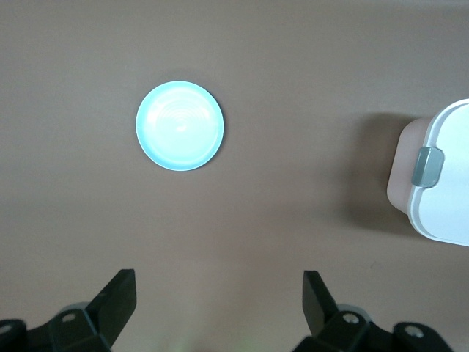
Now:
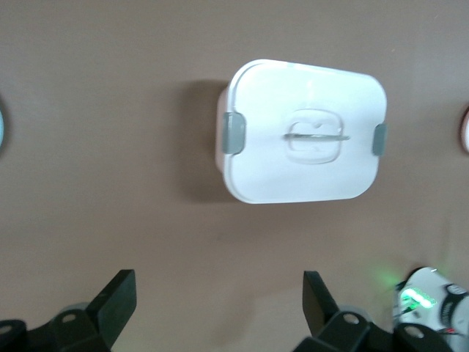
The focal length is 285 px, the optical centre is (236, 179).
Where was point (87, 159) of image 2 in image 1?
[274, 170]
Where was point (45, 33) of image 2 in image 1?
[267, 68]
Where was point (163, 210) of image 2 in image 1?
[326, 227]
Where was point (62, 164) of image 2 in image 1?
[255, 171]
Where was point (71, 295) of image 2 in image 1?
[235, 282]
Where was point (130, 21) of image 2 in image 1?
[333, 59]
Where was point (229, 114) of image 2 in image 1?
[428, 149]
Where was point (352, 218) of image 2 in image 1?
out of view
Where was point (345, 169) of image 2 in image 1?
out of view
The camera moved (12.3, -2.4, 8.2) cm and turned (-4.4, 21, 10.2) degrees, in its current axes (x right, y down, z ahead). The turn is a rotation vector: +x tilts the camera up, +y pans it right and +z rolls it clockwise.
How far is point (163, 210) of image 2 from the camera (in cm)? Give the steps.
Same point in image 1: (326, 227)
Lens distortion: small
With the camera's turn undone = (326, 227) rotated by (4.4, -21, -10.2) degrees = (224, 196)
Parallax in x = 224 - 163 = 61 px
Pixels from centre = 224 - 236 = -12 px
Depth = (focal length * move right - pixels from centre * move ahead) / parallax = (285 * 12.3 - (-12) * 8.2) / 61 = (3505.5 - (-98.4)) / 61 = 3603.9 / 61 = 59.1 cm
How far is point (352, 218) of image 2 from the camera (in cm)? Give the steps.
Same point in image 1: out of view, so can't triangulate
Depth by eye: about 78.1 cm
